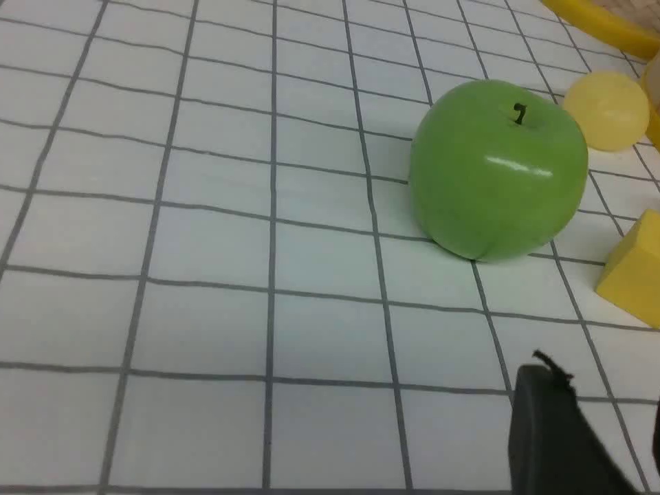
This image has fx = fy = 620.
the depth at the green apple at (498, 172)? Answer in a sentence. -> The camera sees the green apple at (498, 172) at a depth of 24.3 cm.
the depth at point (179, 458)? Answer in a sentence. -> The camera sees point (179, 458) at a depth of 19.5 cm.
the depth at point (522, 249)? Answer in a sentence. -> The camera sees point (522, 249) at a depth of 26.8 cm.
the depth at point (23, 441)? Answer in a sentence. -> The camera sees point (23, 441) at a depth of 18.9 cm.
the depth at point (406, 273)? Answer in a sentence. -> The camera sees point (406, 273) at a depth of 27.1 cm.
